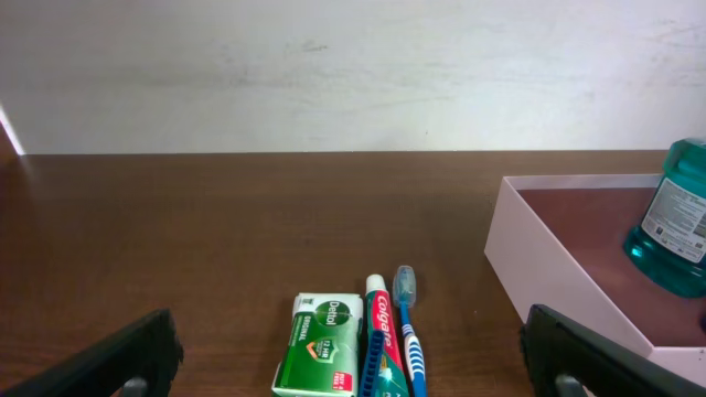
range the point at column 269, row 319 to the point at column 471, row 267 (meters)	0.205
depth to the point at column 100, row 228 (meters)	0.418
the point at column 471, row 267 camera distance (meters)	0.367
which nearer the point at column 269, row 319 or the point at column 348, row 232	point at column 269, row 319
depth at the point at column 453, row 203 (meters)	0.474
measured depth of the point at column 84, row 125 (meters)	0.575
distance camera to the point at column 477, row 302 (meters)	0.327
